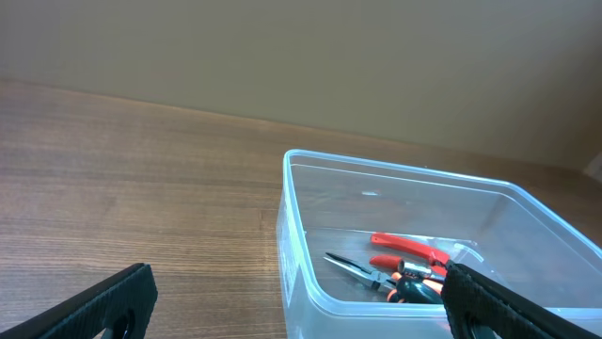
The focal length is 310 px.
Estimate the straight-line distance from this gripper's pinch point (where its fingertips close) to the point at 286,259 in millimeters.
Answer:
173

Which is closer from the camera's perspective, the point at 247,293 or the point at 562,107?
the point at 247,293

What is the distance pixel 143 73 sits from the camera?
1.762ft

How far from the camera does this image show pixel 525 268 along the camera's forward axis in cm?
35.5

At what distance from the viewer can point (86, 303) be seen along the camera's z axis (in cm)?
6.7

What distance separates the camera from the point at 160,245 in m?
0.30

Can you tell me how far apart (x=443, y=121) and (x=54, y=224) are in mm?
728

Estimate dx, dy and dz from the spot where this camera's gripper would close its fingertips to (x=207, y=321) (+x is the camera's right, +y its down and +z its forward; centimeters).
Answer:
(-7.5, 8.9, 15.2)

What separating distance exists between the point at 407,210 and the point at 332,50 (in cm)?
34.3

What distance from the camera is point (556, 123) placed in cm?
78.4

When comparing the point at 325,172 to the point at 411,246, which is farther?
the point at 411,246

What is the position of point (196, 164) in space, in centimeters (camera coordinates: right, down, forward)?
(-14.8, -0.9, 43.0)

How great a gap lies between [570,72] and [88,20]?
99.3 centimetres

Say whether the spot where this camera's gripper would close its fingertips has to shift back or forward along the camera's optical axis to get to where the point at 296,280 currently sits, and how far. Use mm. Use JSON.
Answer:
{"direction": "forward", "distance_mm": 123}

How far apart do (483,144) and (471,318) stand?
2.685ft

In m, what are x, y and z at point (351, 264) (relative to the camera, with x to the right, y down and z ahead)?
(0.053, 0.098, 0.323)

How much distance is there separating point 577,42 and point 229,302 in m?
0.87

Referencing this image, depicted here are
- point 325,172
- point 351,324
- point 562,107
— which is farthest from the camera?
point 562,107

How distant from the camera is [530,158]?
32.86 inches

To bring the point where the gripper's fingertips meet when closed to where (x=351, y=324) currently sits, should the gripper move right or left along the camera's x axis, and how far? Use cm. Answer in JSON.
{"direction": "right", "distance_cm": 3.2}

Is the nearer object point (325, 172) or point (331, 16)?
point (325, 172)

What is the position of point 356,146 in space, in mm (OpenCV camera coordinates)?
(113, -50, 619)

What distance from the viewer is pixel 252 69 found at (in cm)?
56.7

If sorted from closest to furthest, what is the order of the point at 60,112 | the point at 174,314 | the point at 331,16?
the point at 174,314, the point at 60,112, the point at 331,16

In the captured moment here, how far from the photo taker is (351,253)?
1.161 feet

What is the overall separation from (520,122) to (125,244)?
880mm

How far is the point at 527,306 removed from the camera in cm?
6.6
